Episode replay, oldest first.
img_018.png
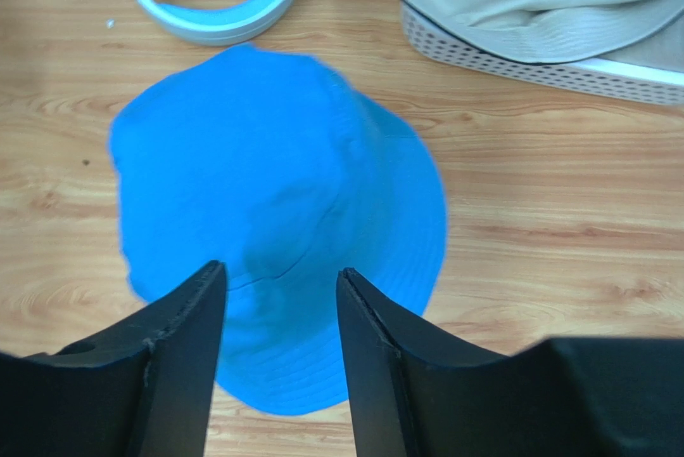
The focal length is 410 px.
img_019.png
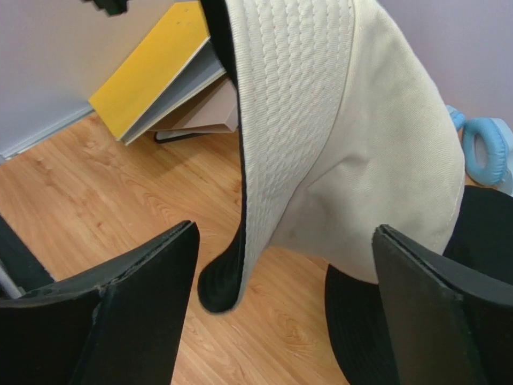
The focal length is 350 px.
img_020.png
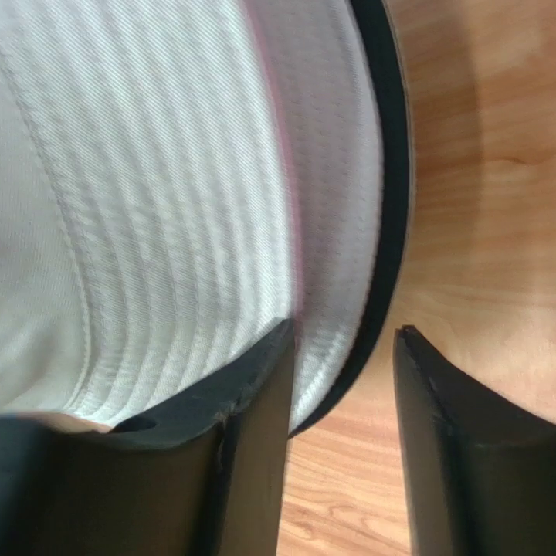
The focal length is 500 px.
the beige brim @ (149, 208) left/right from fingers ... 5.3 cm to the left
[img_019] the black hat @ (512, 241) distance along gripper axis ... 5.8 cm
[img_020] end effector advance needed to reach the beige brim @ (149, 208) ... 1.8 cm
